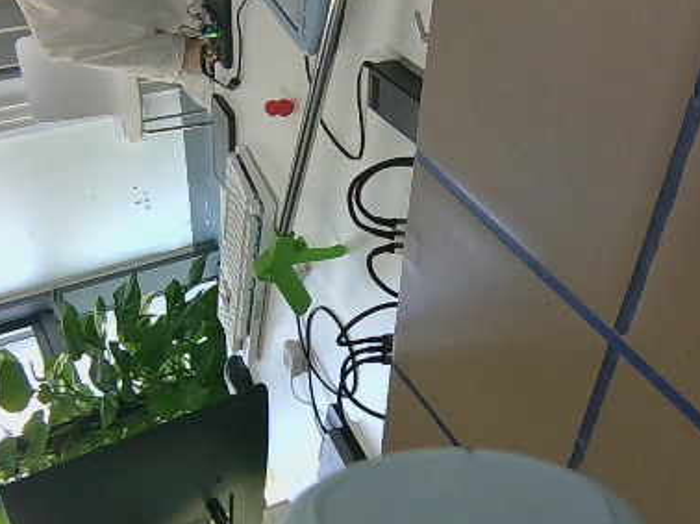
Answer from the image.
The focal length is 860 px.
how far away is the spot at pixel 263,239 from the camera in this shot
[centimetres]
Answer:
About 126.9 centimeters.
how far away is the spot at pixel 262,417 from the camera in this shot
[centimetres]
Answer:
About 107.3 centimeters.
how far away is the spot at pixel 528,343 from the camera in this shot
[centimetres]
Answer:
About 62.4 centimeters.
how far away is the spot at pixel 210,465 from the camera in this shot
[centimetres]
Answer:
About 106.7 centimeters.
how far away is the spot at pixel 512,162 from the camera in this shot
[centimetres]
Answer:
About 57.8 centimeters.
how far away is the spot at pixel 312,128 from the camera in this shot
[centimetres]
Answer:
About 86.7 centimeters.
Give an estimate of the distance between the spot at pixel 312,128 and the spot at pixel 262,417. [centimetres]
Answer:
About 39.5 centimeters.
